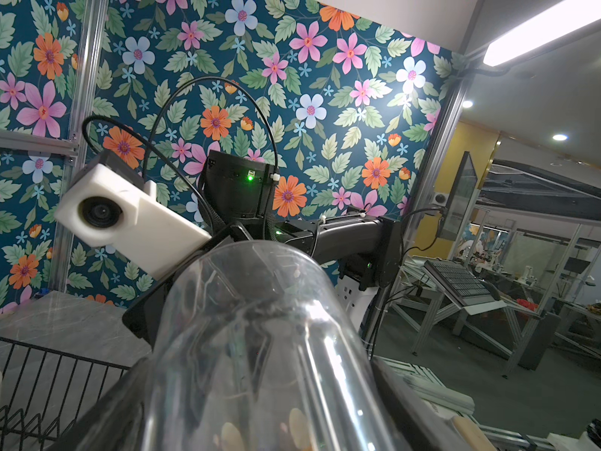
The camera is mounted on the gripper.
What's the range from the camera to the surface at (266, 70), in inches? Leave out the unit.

28.1

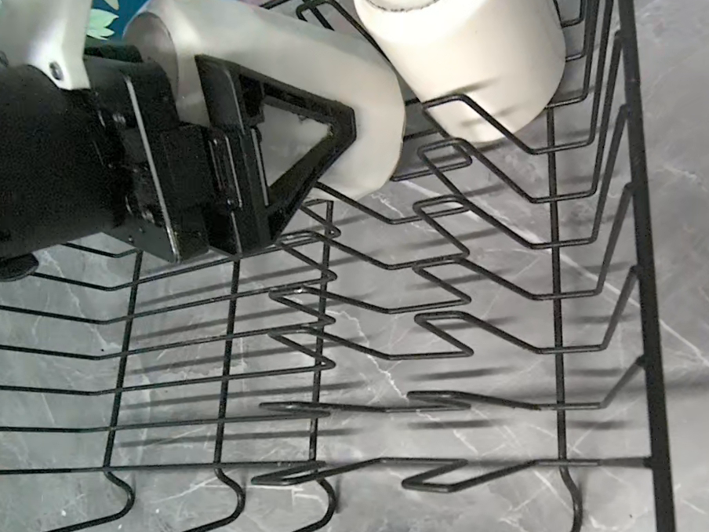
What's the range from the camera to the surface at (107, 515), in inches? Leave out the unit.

17.4

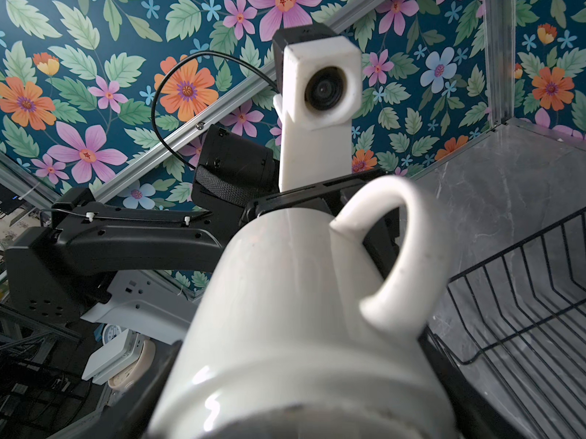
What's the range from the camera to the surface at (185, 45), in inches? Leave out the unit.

18.4

